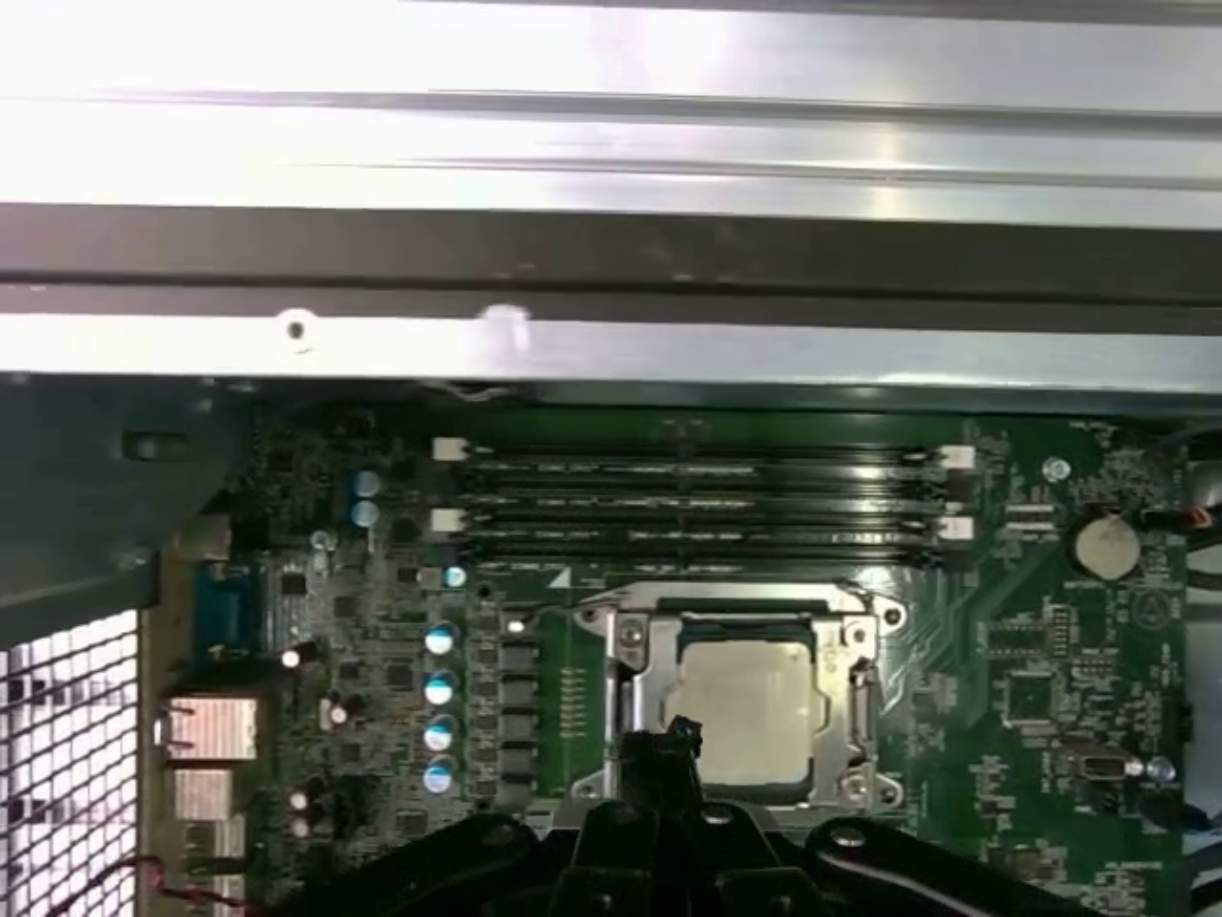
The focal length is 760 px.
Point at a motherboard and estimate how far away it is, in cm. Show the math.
Position in the image: (913, 616)
Edges: (198, 646), (1183, 664)
Size in pixels = sqrt((1183 - 198)^2 + (664 - 646)^2) = 985 px
Real size: about 30.6 cm
Distance from the camera = focal length * real size / size in pixels = 760 * 30.6 / 985 = 23.6 cm
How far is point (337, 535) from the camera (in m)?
0.232
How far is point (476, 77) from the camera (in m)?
0.249
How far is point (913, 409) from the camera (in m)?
0.235
